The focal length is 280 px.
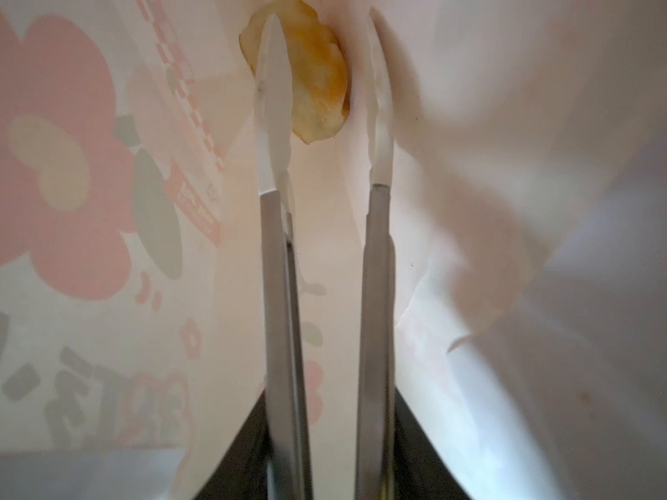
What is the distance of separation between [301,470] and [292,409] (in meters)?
0.013

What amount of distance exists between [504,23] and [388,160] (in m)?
0.040

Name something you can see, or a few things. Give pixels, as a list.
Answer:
- tall white flower-printed paper bag [50,281]
- golden-brown fake bread [319,73]

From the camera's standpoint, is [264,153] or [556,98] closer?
[556,98]

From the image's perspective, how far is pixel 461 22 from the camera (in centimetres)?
7.1

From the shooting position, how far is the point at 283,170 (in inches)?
3.84

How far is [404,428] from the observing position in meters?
0.074

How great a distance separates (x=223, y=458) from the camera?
0.064 m

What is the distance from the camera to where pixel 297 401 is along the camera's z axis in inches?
2.92

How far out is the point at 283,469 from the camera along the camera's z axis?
0.224 feet

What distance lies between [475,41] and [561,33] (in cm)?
2.0

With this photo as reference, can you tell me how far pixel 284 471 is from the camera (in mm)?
68

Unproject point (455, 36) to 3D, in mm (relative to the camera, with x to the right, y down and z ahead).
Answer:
(32, -53, 74)

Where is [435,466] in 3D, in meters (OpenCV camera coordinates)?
(0.022, 0.045, 0.063)

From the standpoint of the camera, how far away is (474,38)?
69 millimetres
